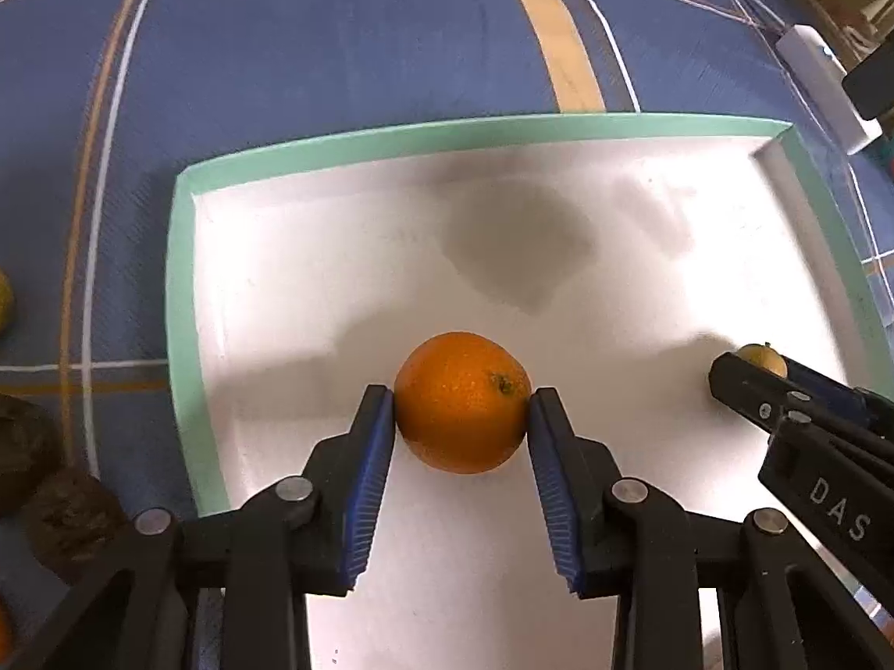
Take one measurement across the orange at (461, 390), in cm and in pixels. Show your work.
True size: about 3.5 cm
Edges: (448, 472), (472, 332)
Size in pixels = sqrt((472 - 448)^2 + (472 - 332)^2) = 142 px
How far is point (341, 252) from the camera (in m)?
0.15
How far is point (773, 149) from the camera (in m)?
0.22
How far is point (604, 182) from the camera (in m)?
0.19
